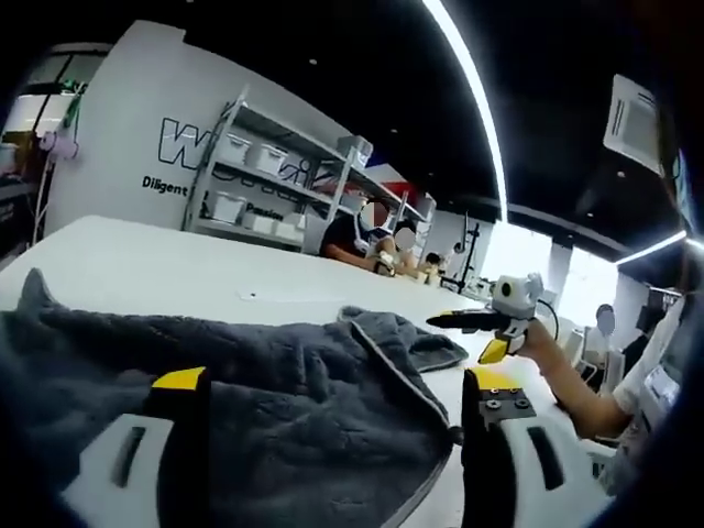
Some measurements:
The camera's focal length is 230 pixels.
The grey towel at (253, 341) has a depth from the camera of 7 inches.
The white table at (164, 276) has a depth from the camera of 12 inches.
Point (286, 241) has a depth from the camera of 92 inches.
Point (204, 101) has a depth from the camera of 66 inches.
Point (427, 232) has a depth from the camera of 213 inches.
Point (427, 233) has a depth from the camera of 214 inches.
